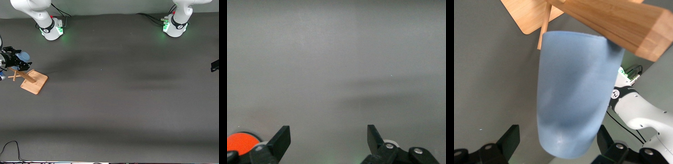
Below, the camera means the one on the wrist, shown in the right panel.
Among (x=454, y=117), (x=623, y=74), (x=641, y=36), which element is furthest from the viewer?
(x=623, y=74)

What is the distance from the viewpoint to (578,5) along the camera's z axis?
0.125m

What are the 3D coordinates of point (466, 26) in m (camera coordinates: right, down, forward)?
(-0.232, -0.132, 0.310)

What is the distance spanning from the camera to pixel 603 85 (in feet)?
0.337

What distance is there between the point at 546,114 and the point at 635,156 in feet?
0.249

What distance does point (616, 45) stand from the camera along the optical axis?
9.6 centimetres

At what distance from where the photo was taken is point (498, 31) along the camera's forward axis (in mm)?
339

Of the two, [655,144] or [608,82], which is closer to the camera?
[608,82]

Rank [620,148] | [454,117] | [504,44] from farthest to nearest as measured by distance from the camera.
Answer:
[454,117]
[504,44]
[620,148]

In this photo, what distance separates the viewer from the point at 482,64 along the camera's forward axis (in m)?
0.374

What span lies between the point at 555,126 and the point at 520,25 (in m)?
0.314

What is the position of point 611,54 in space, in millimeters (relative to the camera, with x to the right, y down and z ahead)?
(34, -20, 96)

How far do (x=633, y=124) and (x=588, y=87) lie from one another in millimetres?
406

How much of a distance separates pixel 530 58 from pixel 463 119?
12.80 inches

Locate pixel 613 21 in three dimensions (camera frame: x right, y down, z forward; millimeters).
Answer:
(33, -41, 88)

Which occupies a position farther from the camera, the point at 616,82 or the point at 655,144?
the point at 616,82

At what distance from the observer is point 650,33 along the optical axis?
0.230 feet

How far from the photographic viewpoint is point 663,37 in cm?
7.5

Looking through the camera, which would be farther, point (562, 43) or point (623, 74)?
point (623, 74)

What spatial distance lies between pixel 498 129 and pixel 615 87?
1.681 feet

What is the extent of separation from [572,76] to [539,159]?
3.053ft

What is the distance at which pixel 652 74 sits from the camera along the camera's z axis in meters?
0.661

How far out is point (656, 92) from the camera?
2.110 feet
